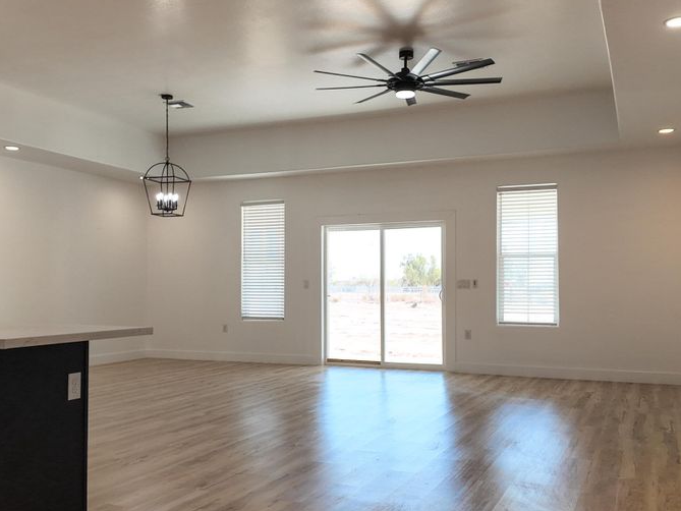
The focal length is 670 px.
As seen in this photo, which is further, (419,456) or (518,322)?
(518,322)

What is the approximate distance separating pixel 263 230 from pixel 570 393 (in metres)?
4.95

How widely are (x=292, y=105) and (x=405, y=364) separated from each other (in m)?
3.69

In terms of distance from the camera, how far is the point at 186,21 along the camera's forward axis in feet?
17.9

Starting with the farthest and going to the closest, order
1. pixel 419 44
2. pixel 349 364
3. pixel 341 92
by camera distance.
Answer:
1. pixel 349 364
2. pixel 341 92
3. pixel 419 44

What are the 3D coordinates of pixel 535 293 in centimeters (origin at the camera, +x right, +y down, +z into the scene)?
(242, 47, 831)

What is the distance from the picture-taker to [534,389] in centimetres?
723

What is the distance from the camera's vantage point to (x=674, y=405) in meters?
6.24

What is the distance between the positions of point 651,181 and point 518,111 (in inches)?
67.9

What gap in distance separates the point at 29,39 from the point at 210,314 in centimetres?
513

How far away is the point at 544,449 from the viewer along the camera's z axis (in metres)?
4.58

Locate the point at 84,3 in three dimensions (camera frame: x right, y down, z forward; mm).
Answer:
(-1924, -1897, 5115)

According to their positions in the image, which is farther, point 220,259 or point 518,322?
point 220,259

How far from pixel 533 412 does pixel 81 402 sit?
401 centimetres

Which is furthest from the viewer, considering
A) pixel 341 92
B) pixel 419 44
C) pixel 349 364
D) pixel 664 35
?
pixel 349 364

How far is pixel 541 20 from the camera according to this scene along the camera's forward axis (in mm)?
5422

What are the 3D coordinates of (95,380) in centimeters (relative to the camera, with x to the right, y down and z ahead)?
(-290, 147, 796)

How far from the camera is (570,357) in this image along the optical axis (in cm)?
804

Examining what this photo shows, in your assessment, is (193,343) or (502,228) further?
(193,343)

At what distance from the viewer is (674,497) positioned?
11.6ft

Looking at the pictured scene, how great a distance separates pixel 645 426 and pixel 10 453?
460cm

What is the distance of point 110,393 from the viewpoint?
698cm

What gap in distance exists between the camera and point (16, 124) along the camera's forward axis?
7.38 metres
